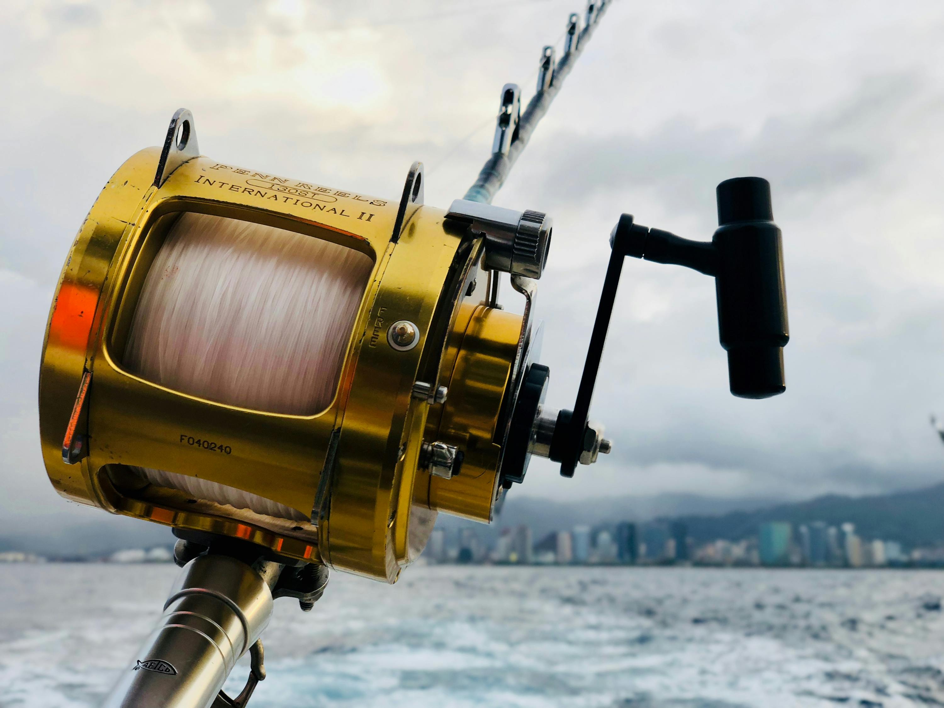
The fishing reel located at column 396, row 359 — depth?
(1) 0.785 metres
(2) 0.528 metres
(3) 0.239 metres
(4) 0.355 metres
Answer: 4
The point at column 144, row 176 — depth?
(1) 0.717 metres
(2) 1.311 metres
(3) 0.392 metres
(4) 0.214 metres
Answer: 3
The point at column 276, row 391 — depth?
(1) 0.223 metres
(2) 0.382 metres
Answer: 2
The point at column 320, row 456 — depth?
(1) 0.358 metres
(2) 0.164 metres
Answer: 1
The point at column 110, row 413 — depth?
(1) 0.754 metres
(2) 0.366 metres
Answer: 2
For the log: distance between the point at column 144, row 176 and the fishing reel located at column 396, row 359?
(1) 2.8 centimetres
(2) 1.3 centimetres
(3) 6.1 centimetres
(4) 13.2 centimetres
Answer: 4
